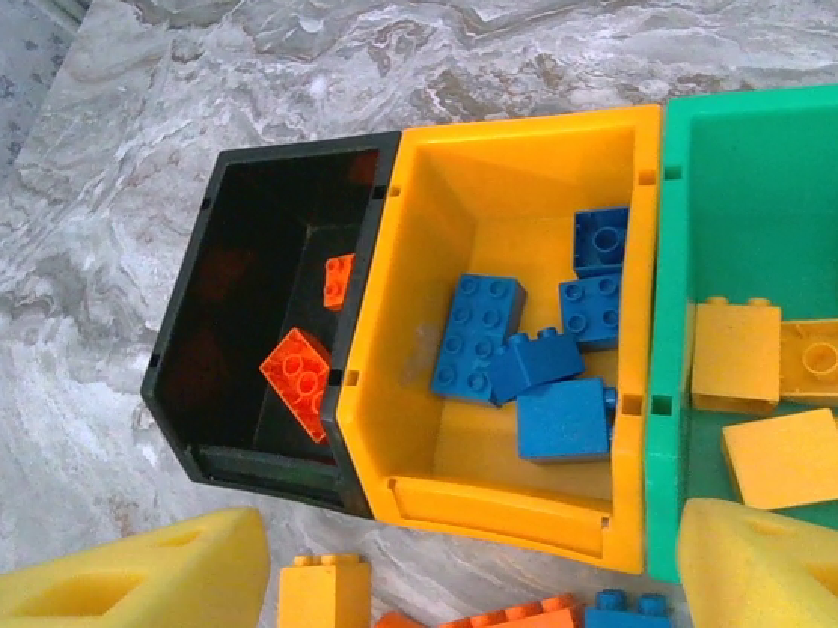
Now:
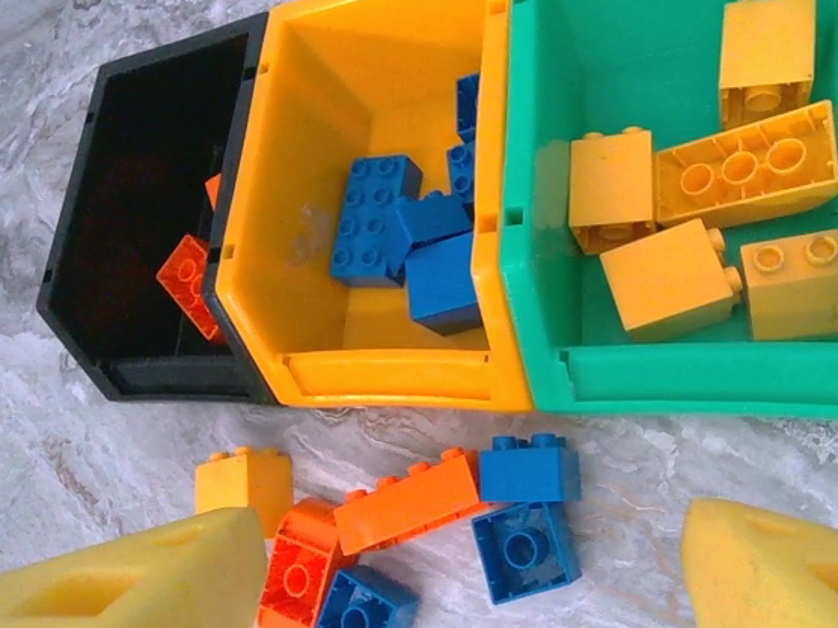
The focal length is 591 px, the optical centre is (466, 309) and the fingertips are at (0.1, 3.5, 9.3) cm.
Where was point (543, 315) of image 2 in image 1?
[677, 501]
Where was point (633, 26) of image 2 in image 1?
[763, 190]
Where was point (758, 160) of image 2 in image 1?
out of view
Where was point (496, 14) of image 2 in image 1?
[645, 184]
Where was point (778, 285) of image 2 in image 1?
out of view
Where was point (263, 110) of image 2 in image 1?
[392, 236]
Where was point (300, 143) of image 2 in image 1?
[420, 264]
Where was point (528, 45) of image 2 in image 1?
[679, 226]
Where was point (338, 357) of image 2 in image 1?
[446, 489]
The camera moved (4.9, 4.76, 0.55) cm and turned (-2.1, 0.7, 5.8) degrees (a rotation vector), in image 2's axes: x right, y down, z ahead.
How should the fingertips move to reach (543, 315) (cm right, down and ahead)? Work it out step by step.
Same point in image 1: (677, 501)
Lens distortion: small
With the camera's turn undone = (677, 501) rotated by (2.1, -0.7, -5.8) degrees = (684, 455)
Disparity in x = 684 − 543 = 141 px
Pixels from centre = 684 − 466 = 218 px
Depth = (focal length × move right − pixels from centre × move ahead) / disparity = (591 × 4.9 − 218 × 0.55) / 141 = (2895.9 − 119.9) / 141 = 2776 / 141 = 19.7 cm
Right of the camera = (x − centre x) × depth / focal length = (543 − 466) × 19.7 / 591 = 2.6 cm
Down from the camera = (y − centre y) × depth / focal length = (315 − 309) × 19.7 / 591 = 0.2 cm
Offset = (right, down, depth) − fingertips = (2.6, 0.2, 19.7) − (0.1, 3.5, 9.3) = (2.5, -3.3, 10.4) cm
Between the fingers? no
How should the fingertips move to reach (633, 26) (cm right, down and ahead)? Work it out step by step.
Same point in image 1: (763, 190)
Lens distortion: small
With the camera's turn undone = (763, 190) rotated by (2.1, -0.7, -5.8) degrees = (742, 139)
Disparity in y = 139 − 26 = 113 px
Pixels from centre = 139 − 309 = -170 px
Depth = (focal length × move down − pixels from centre × move ahead) / disparity = (591 × 4.76 − (-170) × 0.55) / 113 = (2813.16 − (-93.5)) / 113 = 2906.66 / 113 = 25.7 cm
Right of the camera ≈ 7.4 cm
Down from the camera ≈ -12.5 cm
Offset = (right, down, depth) − fingertips = (7.4, -12.5, 25.7) − (0.1, 3.5, 9.3) = (7.3, -16.0, 16.4) cm
Between the fingers? no
